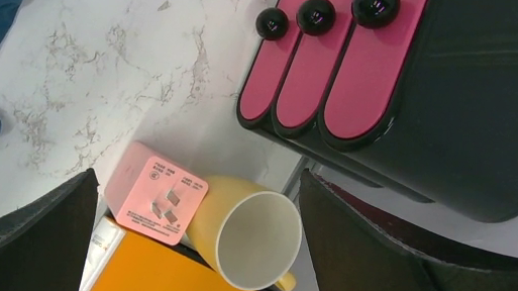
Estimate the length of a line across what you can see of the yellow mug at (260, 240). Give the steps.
True size ≈ 9.0 cm
Opposite edges: (194, 217), (297, 254)
Size in pixels = √((297 − 194)² + (254 − 217)²) = 109 px
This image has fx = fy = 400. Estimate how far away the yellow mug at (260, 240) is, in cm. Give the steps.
Depth = focal length × true size ÷ size in pixels = 400 × 9.0 ÷ 109 = 33.0 cm
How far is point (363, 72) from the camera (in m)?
0.269
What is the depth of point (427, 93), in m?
0.248
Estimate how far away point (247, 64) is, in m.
0.403
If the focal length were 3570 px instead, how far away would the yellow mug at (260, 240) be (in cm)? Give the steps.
Depth = focal length × true size ÷ size in pixels = 3570 × 9.0 ÷ 109 = 294.8 cm
